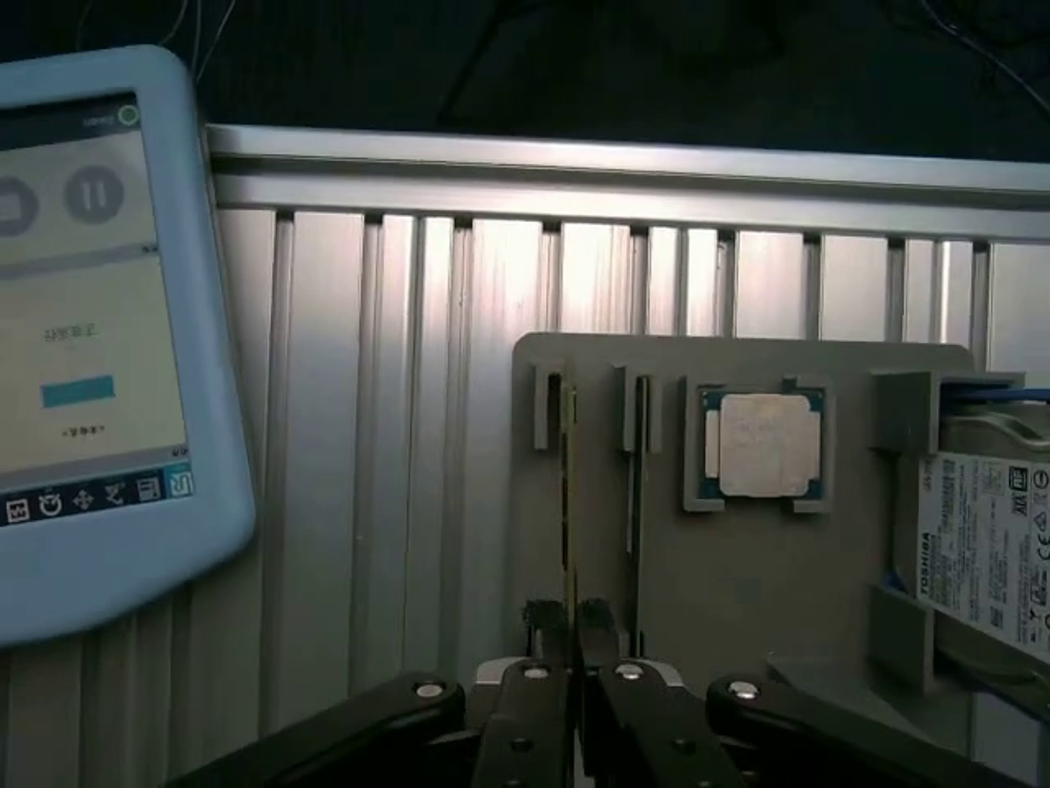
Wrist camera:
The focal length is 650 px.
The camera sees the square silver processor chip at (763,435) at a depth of 10.7 inches.
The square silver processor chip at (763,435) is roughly 1.9 inches across.
